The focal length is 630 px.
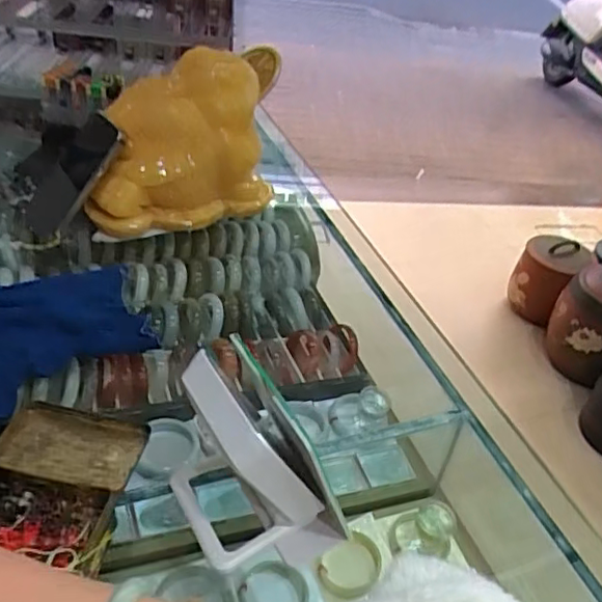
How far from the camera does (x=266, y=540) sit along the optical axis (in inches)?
18.95

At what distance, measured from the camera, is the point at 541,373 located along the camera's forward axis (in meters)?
2.004

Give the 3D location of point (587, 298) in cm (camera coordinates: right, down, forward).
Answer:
(84.1, -0.8, 185.3)

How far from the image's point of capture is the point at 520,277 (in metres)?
2.119

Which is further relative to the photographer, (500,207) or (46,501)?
(500,207)

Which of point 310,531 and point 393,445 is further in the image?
point 393,445

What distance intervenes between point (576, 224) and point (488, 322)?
0.823 meters

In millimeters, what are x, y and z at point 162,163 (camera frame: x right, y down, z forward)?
(-163, -162, 743)

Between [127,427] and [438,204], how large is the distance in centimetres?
238.0

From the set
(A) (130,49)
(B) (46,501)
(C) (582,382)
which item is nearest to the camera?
(B) (46,501)

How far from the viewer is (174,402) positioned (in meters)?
0.683

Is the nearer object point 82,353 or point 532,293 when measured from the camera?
point 82,353

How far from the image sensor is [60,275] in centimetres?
71.6

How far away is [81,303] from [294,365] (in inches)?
9.99

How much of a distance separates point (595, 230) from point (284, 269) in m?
2.195

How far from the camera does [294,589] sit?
57.1 centimetres

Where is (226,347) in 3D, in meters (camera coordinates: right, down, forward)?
(-0.088, 0.055, 0.749)

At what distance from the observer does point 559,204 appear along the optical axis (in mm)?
2646

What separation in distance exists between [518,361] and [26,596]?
1.933m

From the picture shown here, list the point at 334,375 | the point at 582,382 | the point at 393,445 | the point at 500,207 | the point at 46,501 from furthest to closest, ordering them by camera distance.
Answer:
the point at 500,207 → the point at 582,382 → the point at 334,375 → the point at 393,445 → the point at 46,501

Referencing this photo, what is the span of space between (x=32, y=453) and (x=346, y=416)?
0.362 metres

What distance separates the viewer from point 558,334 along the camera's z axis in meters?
1.935

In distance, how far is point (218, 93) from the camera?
747 millimetres
